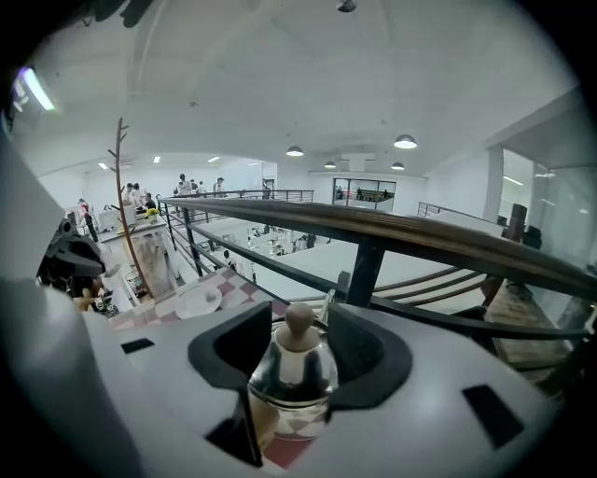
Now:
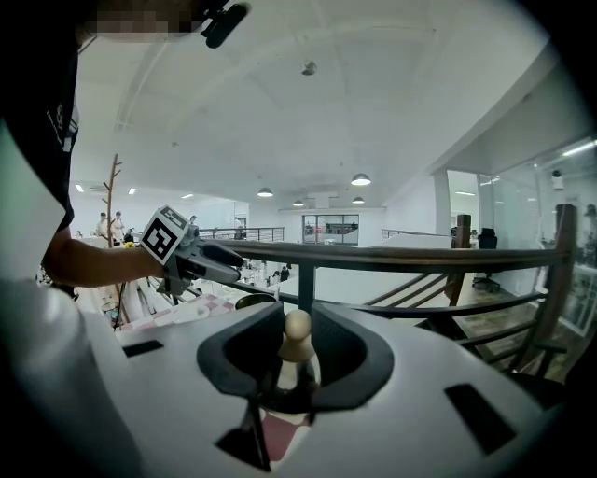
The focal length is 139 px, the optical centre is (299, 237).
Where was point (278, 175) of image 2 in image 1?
[309, 133]
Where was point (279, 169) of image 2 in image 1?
[310, 126]
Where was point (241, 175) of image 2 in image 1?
[267, 134]
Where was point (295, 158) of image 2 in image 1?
[328, 113]
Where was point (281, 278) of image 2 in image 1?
[307, 244]
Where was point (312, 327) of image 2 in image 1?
on the gripper
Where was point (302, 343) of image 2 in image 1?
on the gripper
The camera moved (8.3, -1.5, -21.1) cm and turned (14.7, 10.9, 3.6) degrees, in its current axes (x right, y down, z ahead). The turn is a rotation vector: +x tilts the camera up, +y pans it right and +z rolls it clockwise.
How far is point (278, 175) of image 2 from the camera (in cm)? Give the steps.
Match in image 1: (309, 133)
Lens distortion: too large to triangulate
Depth by eye ≈ 519.2 cm
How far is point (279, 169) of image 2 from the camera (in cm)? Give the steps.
Match in image 1: (310, 126)
Lens distortion: too large to triangulate
Depth by eye ≈ 469.7 cm
